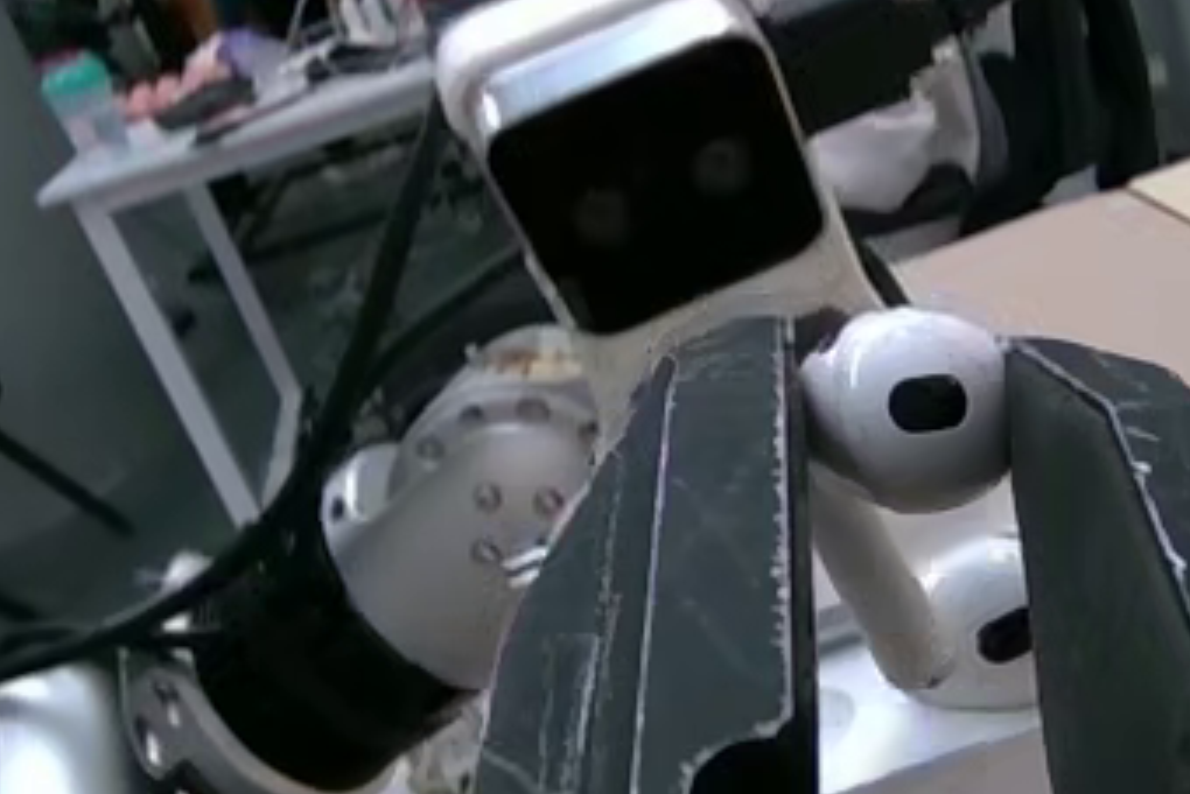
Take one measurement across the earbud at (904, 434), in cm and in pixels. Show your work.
Actual size ≈ 1.5 cm
Edges: (904, 309), (904, 512)
Size in the image = 512 - 309 = 203 px
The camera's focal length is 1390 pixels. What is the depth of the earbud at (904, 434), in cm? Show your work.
Distance from the camera = focal length * actual size / size in the image = 1390 * 1.5 / 203 = 10.3 cm
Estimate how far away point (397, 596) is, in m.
0.271
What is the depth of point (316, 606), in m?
0.275
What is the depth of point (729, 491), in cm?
7.2
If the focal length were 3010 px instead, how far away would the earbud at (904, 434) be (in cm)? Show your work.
Distance from the camera = focal length * actual size / size in the image = 3010 * 1.5 / 203 = 22.2 cm
